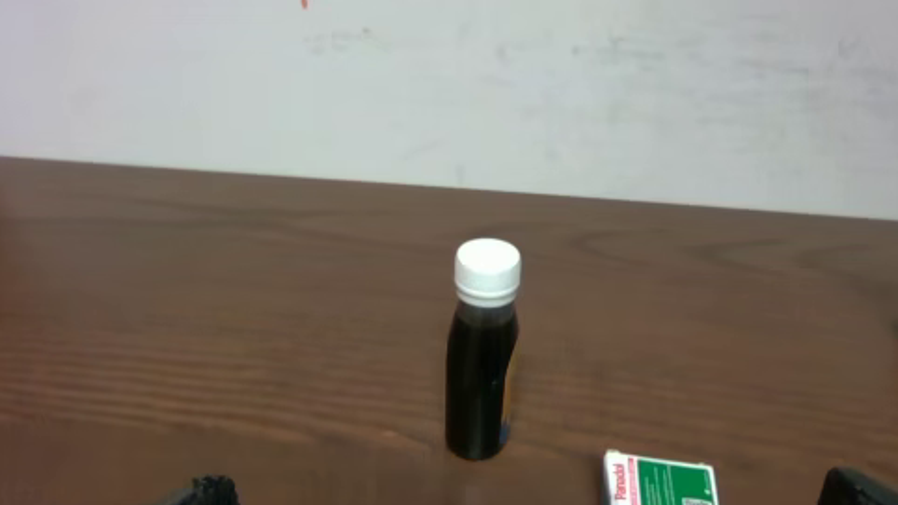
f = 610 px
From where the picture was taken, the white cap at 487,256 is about 27.1 cm away.
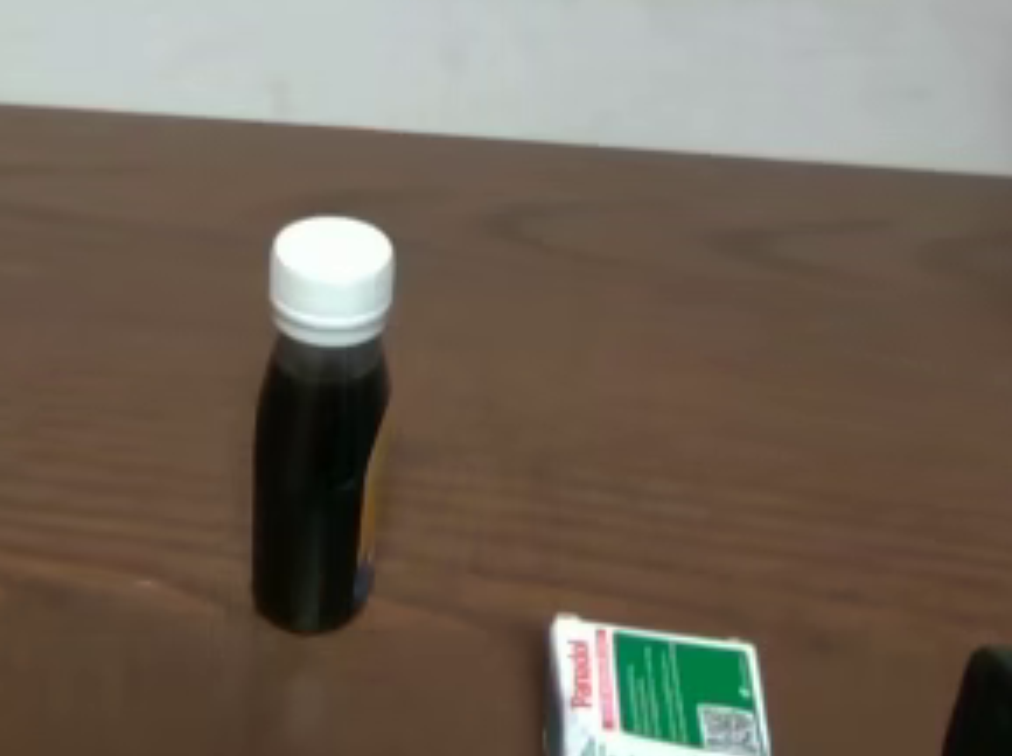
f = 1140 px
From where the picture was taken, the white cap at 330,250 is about 27.1 cm away.
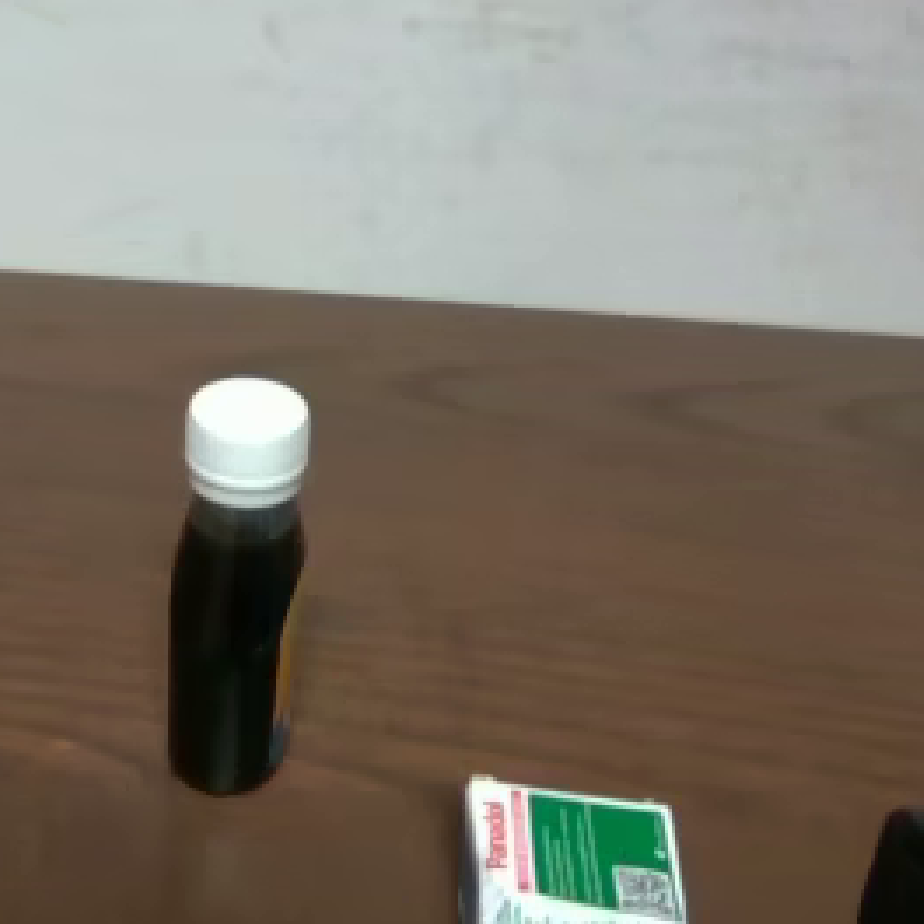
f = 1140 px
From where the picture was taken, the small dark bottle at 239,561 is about 28.1 cm away.
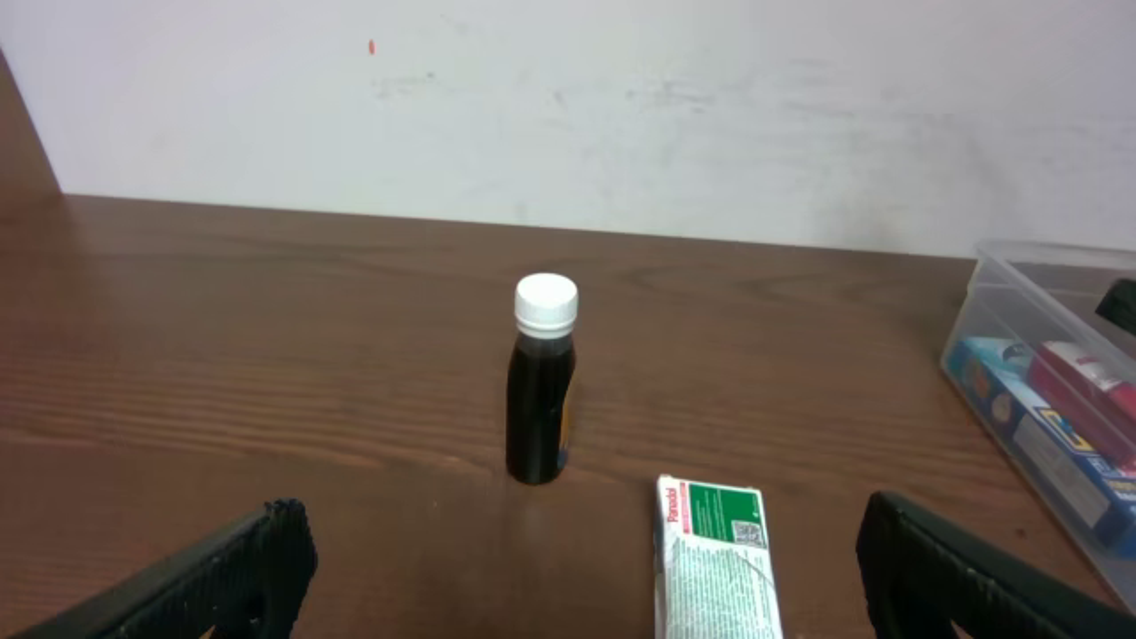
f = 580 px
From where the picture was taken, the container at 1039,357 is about 33.9 cm away.
